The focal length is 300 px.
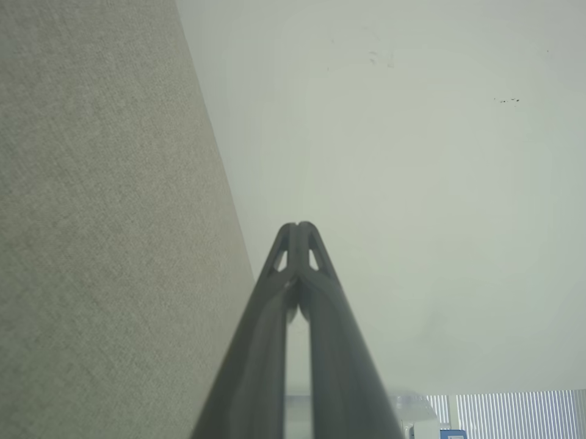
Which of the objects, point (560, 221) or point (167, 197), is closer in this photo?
point (167, 197)

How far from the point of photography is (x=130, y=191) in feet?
0.718

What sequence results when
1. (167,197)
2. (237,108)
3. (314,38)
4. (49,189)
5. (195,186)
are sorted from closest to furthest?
1. (49,189)
2. (167,197)
3. (195,186)
4. (314,38)
5. (237,108)

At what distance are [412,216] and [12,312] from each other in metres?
0.637

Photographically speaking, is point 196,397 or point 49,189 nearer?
point 49,189

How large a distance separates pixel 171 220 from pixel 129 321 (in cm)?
9.1

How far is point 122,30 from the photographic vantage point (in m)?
0.219

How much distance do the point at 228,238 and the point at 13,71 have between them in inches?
10.93

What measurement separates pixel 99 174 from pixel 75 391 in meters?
0.127

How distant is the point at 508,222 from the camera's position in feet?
2.046

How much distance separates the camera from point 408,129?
550mm

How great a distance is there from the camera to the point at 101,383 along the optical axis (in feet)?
0.617

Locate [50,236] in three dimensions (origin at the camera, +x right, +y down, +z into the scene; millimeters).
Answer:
(-126, 9, 159)

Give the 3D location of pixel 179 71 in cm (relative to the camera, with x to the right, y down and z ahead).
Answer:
(-11.6, -15.2, 30.4)

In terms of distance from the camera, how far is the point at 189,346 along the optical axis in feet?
0.940

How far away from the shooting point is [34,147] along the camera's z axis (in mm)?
151

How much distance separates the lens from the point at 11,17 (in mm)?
139
